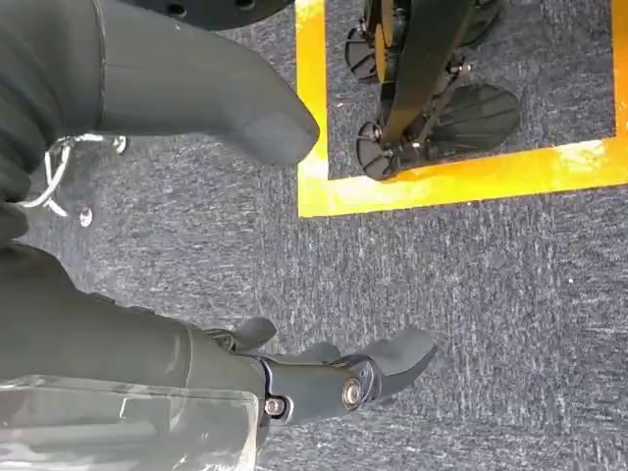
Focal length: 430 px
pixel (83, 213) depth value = 1.101 m
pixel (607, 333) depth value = 0.518 m
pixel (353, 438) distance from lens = 0.676 m
